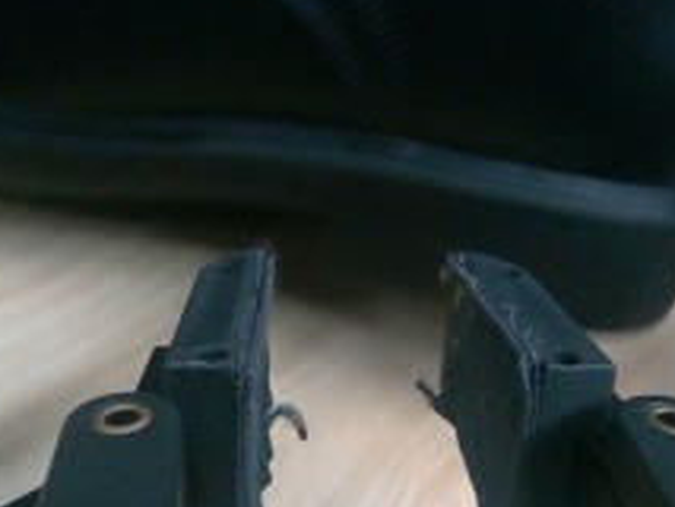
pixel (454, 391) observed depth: 10.3 cm
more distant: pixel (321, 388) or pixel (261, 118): pixel (321, 388)
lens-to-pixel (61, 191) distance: 15.9 cm
